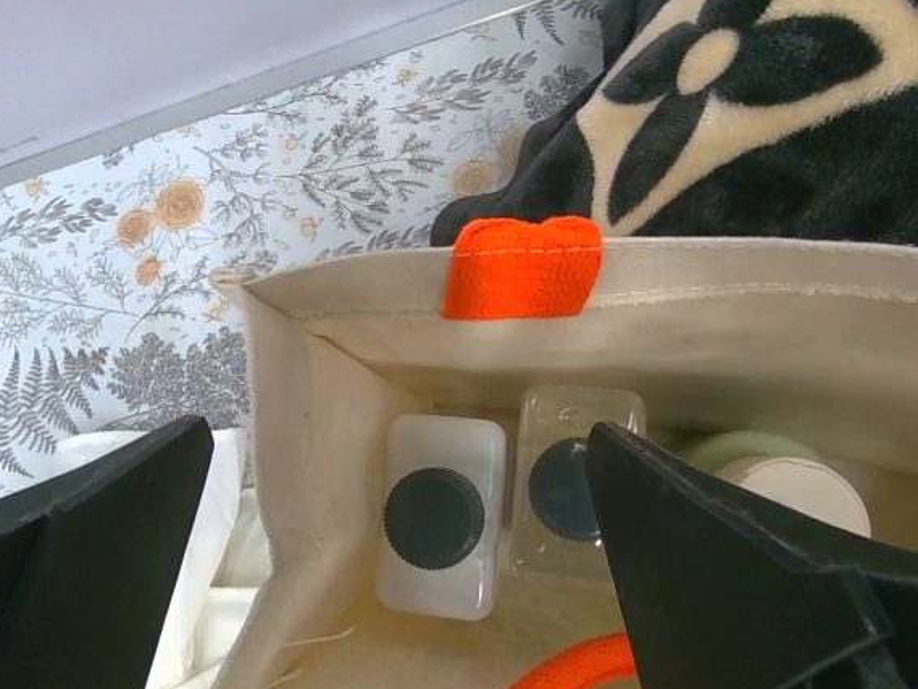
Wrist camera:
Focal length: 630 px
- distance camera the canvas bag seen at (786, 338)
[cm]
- 19.5 centimetres
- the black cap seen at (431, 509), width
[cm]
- 3.5 centimetres
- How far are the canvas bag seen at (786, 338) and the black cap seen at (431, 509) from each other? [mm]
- 128 millimetres
